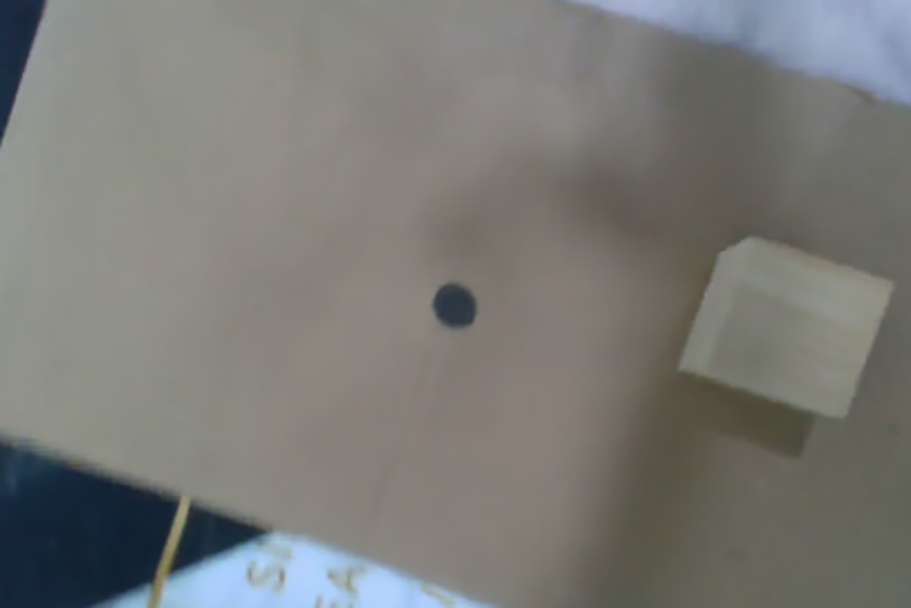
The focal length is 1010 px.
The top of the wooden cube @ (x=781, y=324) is 2.6 inches above the tabletop.
